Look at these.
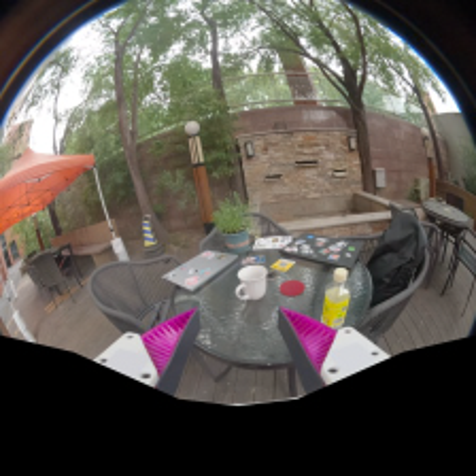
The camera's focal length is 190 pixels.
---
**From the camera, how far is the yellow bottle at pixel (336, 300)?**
about 0.38 meters

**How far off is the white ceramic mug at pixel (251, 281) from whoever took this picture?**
about 0.56 meters

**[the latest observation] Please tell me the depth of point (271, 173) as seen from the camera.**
about 3.51 meters

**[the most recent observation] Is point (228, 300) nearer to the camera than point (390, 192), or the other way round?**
point (228, 300)

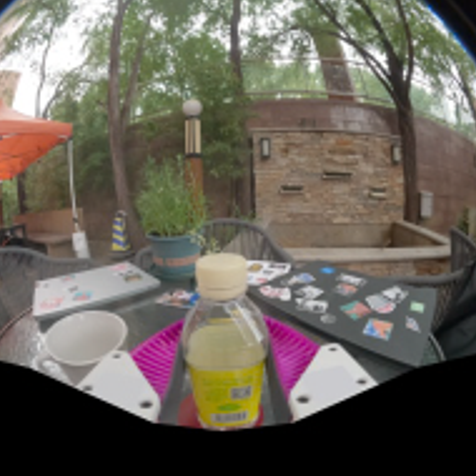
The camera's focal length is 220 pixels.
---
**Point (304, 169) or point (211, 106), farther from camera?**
point (304, 169)

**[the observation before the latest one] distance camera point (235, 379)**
about 1.12 meters

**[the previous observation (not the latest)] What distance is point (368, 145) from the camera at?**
about 2.93 meters

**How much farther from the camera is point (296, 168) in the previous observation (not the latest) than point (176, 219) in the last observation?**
2.92 meters

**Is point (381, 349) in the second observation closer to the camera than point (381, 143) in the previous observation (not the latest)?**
yes

